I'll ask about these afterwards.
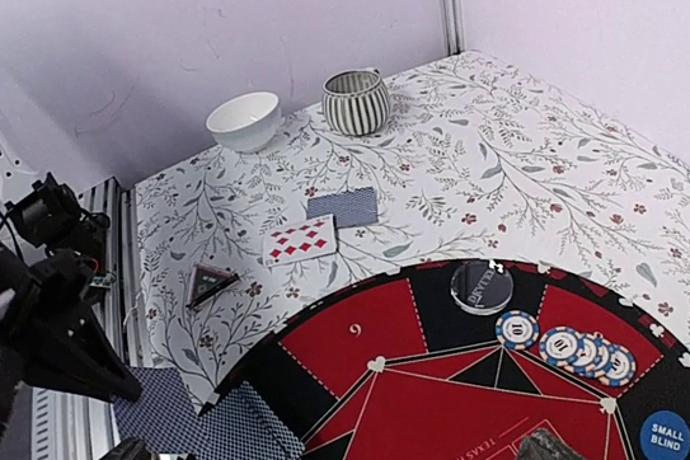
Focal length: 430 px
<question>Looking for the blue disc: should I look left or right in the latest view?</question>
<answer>right</answer>
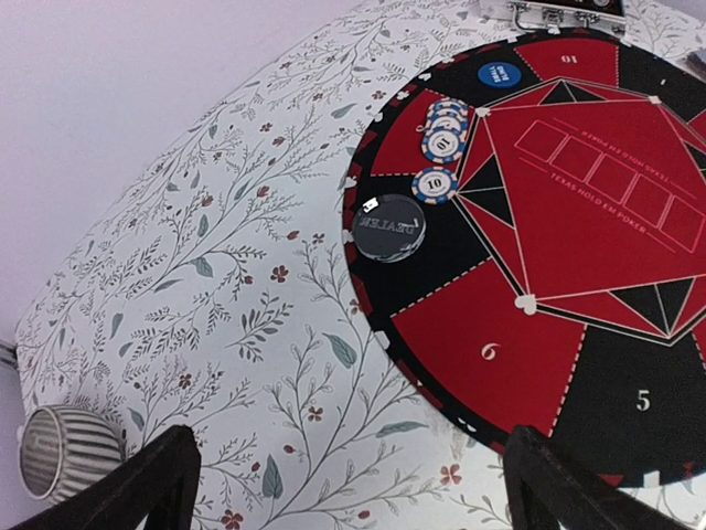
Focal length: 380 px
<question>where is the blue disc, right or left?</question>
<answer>right</answer>
